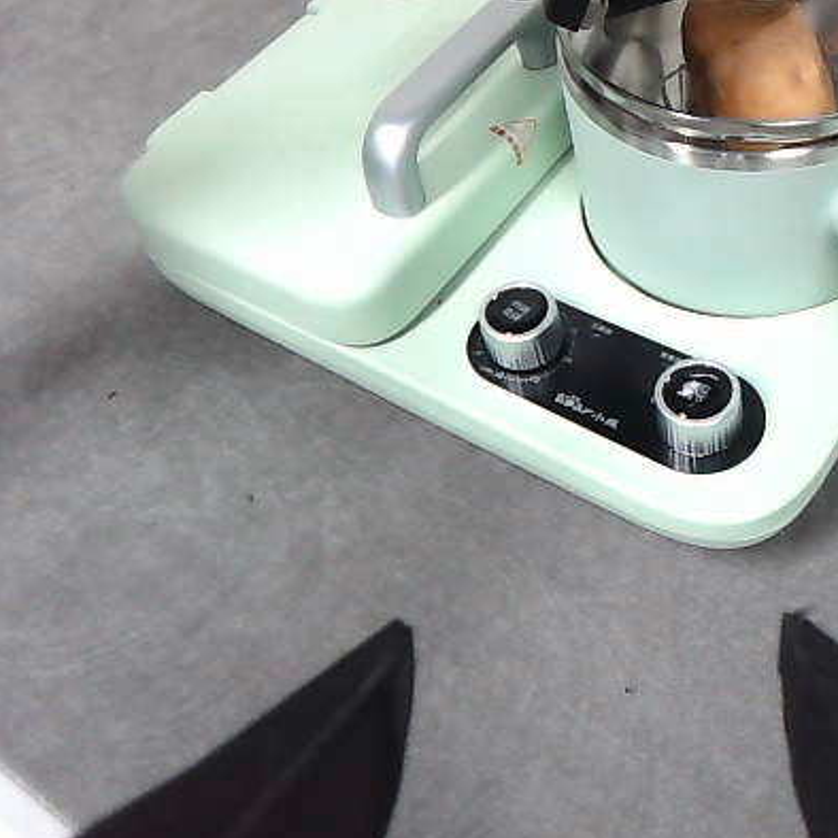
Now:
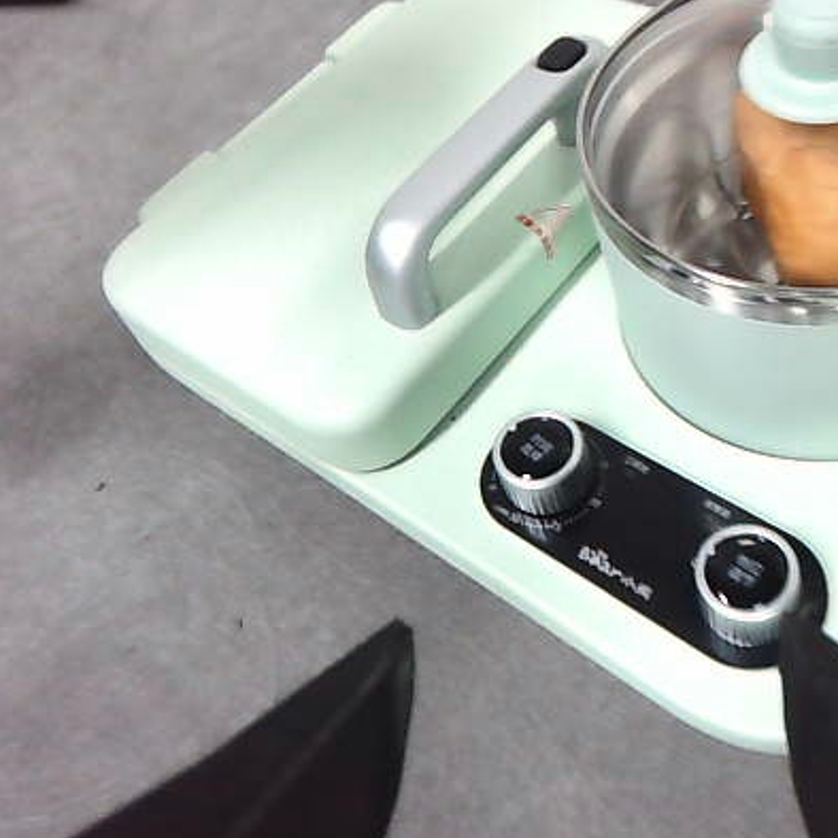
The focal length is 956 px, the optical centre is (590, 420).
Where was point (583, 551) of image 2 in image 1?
[559, 397]
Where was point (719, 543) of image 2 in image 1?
[674, 372]
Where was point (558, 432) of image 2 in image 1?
[534, 298]
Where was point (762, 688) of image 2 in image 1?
[717, 487]
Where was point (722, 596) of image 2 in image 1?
[678, 412]
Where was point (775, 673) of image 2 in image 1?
[727, 474]
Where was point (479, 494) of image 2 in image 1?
[466, 357]
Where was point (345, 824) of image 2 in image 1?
on the gripper
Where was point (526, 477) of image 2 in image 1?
[508, 333]
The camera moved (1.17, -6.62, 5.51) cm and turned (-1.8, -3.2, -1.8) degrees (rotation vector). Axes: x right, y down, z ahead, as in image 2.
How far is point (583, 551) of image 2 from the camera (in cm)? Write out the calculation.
Match in image 1: (559, 397)
Lens distortion: small
Corrected for the turn = (559, 397) rotated by (1.8, 3.2, 1.8) degrees = (614, 367)
Shift in y = 367 - 551 = -184 px
Pixels from centre = 367 - 420 = -53 px
Depth = (focal length * move down - pixels from centre * move ahead) / shift = (956 * (-6.62) - (-53) * 5.51) / (-184) = (-6328.72 - (-292.03)) / (-184) = -6036.69 / (-184) = 32.8 cm
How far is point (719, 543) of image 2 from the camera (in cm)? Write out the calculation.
Match in image 1: (674, 372)
Lens distortion: small
Corrected for the turn = (674, 372) rotated by (1.8, 3.2, 1.8) degrees = (730, 345)
Shift in y = 345 - 543 = -198 px
Pixels from centre = 345 - 420 = -75 px
Depth = (focal length * move down - pixels from centre * move ahead) / shift = (956 * (-6.62) - (-75) * 5.51) / (-198) = (-6328.72 - (-413.25)) / (-198) = -5915.47 / (-198) = 29.9 cm
